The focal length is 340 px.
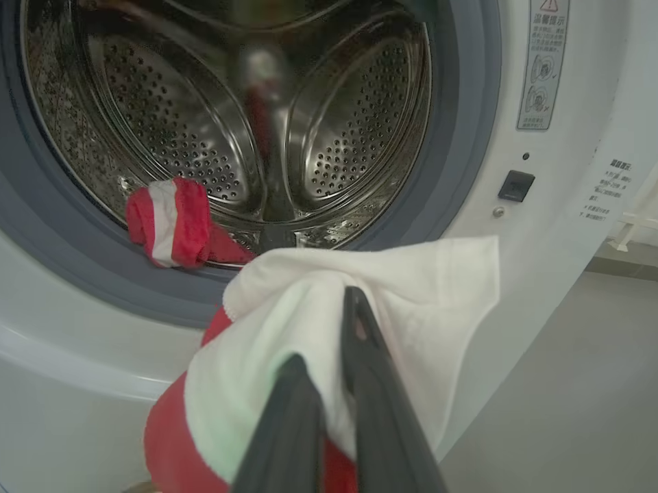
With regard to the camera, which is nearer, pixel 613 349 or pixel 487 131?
pixel 487 131

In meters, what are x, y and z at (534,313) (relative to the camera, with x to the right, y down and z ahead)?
(0.172, 0.057, 0.265)

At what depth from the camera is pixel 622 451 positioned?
617mm

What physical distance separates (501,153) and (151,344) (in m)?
0.304

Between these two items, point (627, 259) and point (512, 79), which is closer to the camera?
point (512, 79)

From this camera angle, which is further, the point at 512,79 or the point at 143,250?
the point at 143,250

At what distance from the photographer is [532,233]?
0.789 ft

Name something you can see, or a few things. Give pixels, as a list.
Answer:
- steel drum (184, 129)

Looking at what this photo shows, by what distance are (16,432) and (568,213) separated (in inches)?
19.12

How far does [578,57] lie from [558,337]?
972 mm

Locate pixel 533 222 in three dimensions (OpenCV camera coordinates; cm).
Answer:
(15.2, -1.8, 23.8)

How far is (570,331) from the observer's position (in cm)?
95.2

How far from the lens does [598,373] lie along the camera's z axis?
819 mm

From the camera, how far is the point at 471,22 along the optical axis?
18.0 centimetres

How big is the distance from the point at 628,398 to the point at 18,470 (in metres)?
1.175

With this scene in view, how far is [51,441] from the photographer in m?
0.305

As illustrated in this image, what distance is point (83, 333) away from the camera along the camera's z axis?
0.276 metres

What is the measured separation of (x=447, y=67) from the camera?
0.210m
